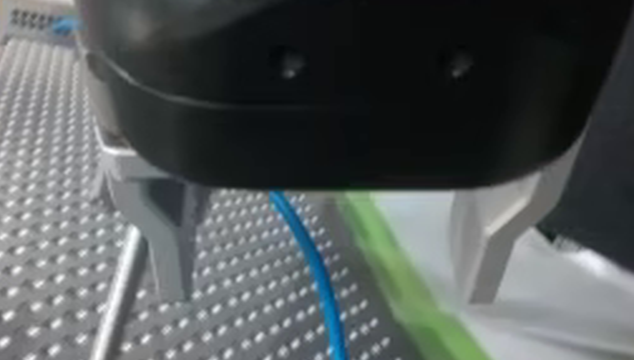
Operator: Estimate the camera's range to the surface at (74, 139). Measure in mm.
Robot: About 539 mm.
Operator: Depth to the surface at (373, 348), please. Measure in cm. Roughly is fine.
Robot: I'd estimate 41 cm.
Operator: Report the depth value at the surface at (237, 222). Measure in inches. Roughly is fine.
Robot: I'd estimate 20 in.
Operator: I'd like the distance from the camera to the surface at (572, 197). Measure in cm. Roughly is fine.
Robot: Its depth is about 86 cm.
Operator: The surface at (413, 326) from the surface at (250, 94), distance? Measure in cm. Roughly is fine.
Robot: Roughly 39 cm.
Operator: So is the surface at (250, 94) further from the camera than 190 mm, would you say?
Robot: No.
